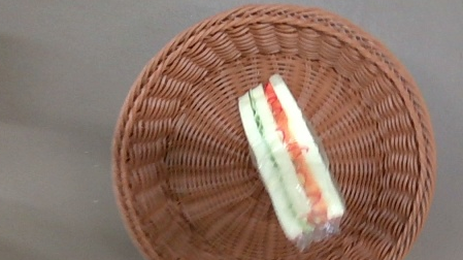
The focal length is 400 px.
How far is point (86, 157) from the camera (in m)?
0.411
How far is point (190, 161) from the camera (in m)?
0.402
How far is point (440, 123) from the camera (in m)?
0.412
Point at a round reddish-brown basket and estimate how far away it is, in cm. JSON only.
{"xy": [195, 205], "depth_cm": 41.1}
